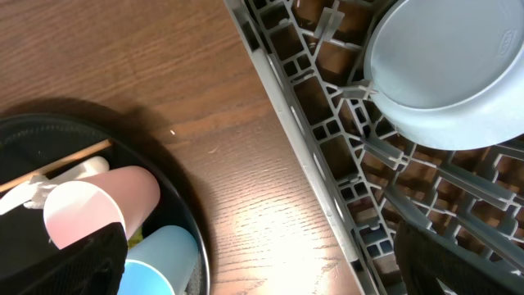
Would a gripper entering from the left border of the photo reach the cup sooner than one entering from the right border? yes
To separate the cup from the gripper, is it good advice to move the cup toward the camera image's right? no
